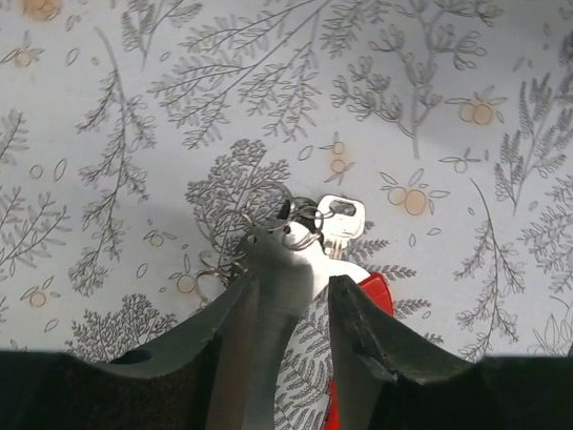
- point-to-point distance the point at x=330, y=65–the point at x=265, y=50 (cm): 3.4
- the point at x=85, y=9 distance from viewpoint (cm): 20.7
- distance to the point at x=540, y=248 minus distance to the point at x=163, y=352 (cm): 13.2
- depth of the point at x=239, y=190 (cm): 20.5
- the point at x=265, y=50 camera depth (cm): 20.8
- the point at x=465, y=168 depth (from camera) (cm): 20.9
- point-to-point distance the point at x=540, y=248–the point at x=85, y=9 (cm): 26.1
